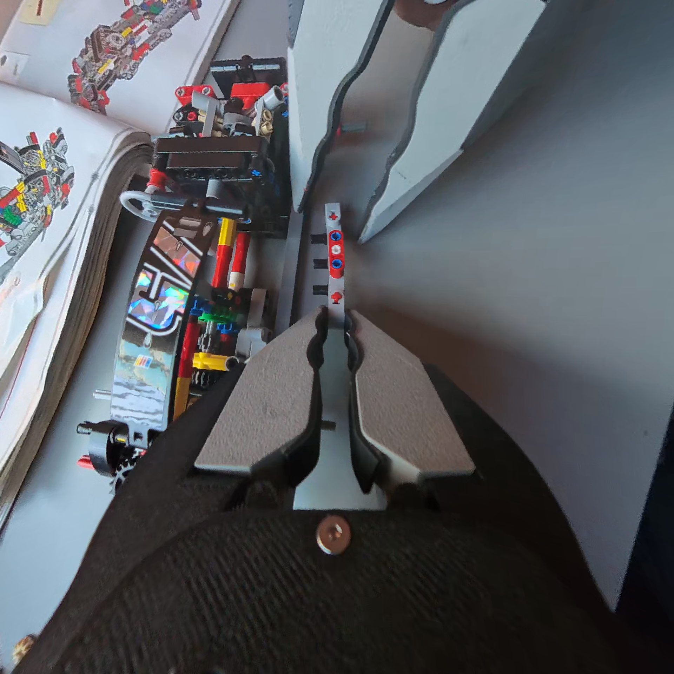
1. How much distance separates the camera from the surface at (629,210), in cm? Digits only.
14.3
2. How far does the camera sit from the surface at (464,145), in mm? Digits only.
114
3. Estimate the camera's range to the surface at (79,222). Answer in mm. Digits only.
168
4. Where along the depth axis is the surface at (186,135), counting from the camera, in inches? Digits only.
5.9
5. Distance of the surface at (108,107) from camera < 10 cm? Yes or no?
no
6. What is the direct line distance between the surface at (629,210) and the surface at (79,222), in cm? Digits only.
30.1
